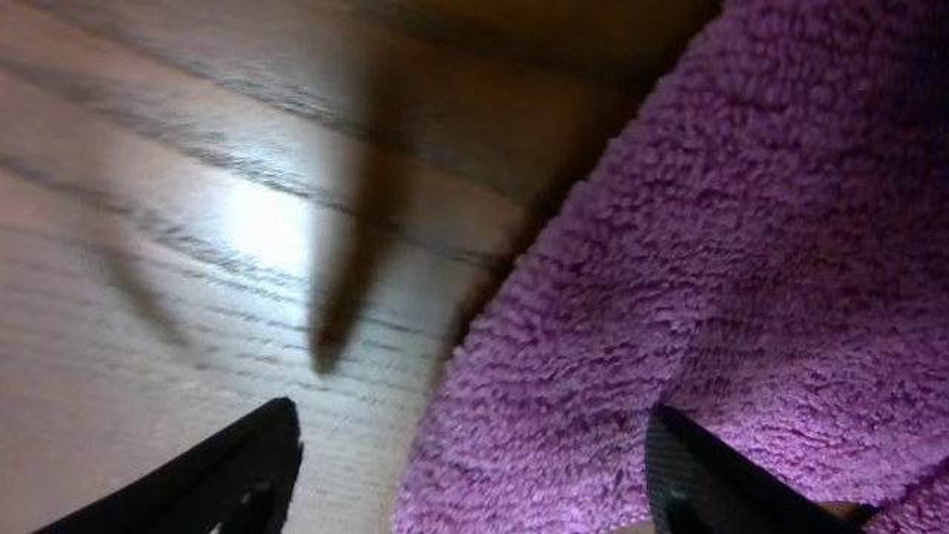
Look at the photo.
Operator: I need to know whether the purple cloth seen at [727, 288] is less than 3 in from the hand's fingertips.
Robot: Yep
